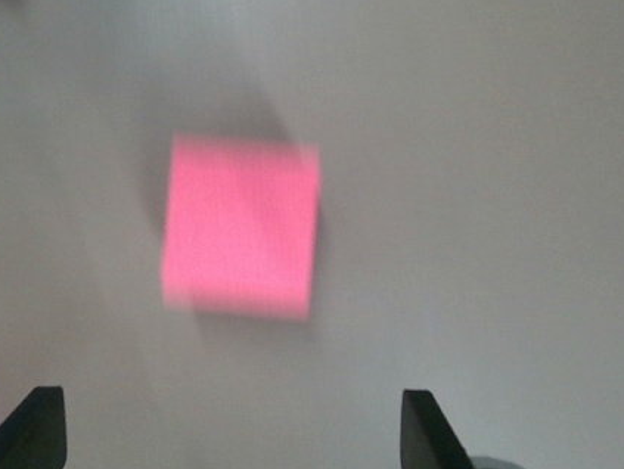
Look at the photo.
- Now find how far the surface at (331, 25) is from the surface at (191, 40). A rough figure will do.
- about 7 cm
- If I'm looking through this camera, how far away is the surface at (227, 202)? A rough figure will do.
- about 23 cm
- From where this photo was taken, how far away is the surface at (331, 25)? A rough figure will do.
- about 29 cm
